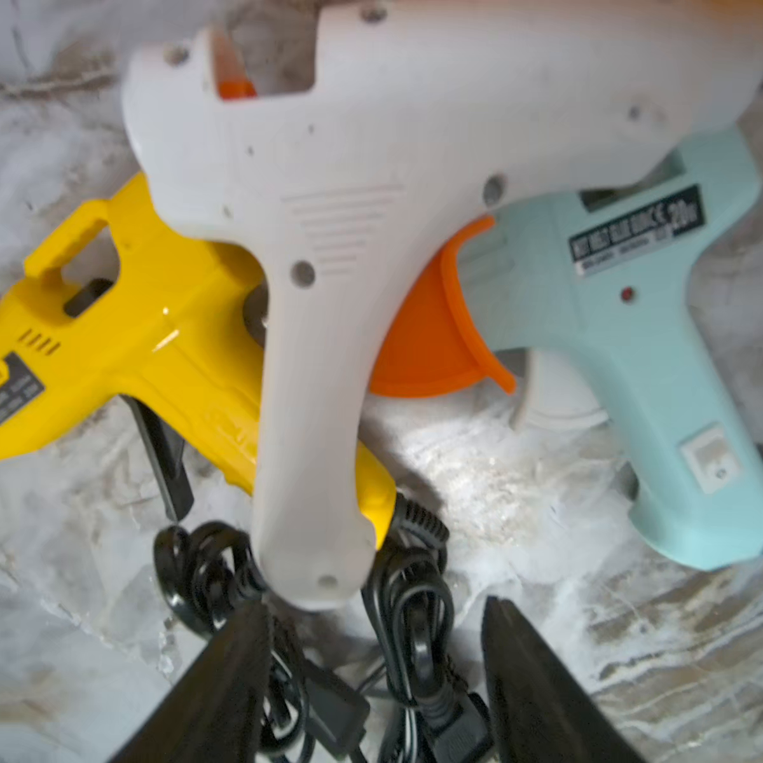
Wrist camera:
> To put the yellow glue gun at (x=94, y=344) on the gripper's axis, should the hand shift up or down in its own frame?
up
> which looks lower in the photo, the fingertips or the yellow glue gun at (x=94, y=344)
the fingertips
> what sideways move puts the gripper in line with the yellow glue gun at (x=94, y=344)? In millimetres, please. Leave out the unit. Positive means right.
-70
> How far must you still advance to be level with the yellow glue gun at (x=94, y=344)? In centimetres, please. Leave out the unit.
3.3
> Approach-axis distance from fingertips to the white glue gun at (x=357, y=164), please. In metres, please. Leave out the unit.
0.013
